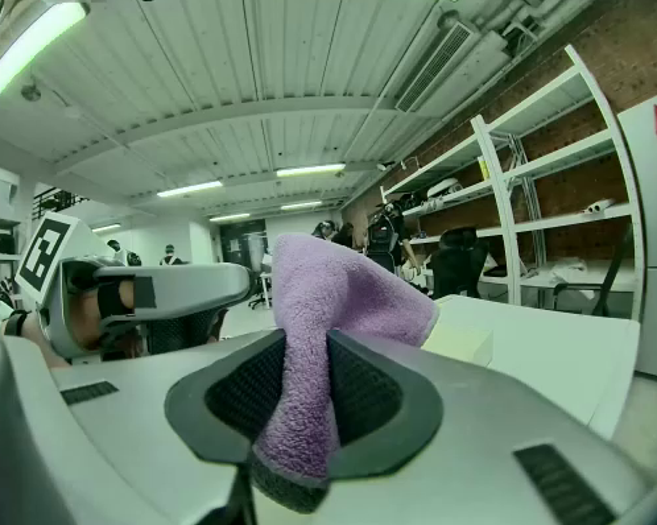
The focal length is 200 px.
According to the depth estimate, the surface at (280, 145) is 2.92 m from the camera.
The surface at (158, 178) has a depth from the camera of 2.82 m.
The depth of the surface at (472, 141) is 1.47 m.
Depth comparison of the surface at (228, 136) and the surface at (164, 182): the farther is the surface at (164, 182).
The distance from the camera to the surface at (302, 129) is 2.58 m.
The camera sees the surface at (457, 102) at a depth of 1.80 m.
